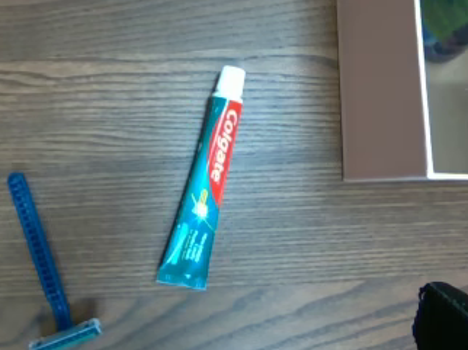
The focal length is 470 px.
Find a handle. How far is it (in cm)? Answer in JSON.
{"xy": [45, 266], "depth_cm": 29.8}
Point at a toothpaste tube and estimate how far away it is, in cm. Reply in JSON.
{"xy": [183, 266], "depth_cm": 30.1}
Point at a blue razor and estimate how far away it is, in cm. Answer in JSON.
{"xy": [71, 334], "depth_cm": 28.6}
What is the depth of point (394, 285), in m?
0.319
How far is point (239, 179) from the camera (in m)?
0.321
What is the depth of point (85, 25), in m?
0.328
